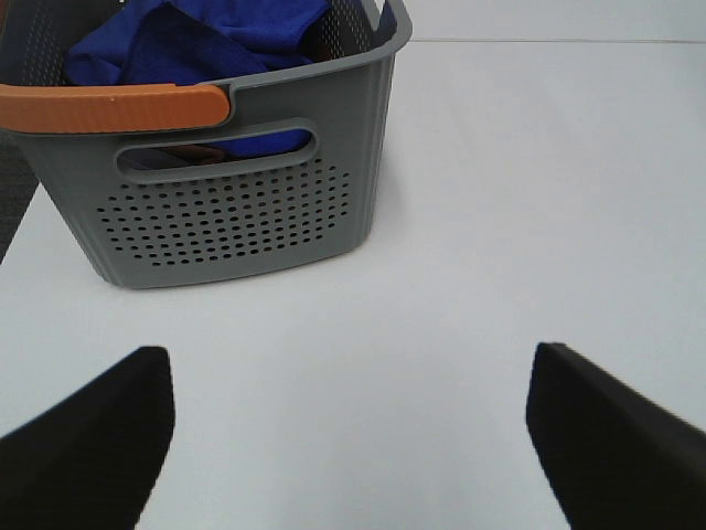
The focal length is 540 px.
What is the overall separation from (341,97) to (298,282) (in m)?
0.169

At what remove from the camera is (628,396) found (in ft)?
0.307

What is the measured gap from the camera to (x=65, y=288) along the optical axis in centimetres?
43.2

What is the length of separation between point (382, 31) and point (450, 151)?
7.82 inches

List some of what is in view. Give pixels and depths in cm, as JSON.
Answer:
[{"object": "orange ribbed handle", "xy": [111, 108], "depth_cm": 29.0}, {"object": "royal-blue fuzzy cloth towel", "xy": [211, 38], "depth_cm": 44.3}]

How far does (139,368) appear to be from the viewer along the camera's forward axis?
4.04 inches

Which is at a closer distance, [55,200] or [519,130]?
[55,200]

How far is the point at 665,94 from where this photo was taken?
0.627 m

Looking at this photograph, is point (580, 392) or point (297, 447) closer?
point (580, 392)

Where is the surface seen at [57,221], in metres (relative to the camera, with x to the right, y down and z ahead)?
(-0.254, -0.017, 0.477)

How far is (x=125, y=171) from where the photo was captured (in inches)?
13.13

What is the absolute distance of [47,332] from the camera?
1.333ft

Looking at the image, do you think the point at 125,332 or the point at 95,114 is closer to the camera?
the point at 95,114

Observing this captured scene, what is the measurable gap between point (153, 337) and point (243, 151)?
0.524ft

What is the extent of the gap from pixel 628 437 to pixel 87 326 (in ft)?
1.333

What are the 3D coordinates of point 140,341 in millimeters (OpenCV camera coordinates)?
(-155, 74, 403)

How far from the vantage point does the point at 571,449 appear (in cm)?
10.2

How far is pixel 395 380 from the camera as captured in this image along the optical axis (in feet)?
1.271
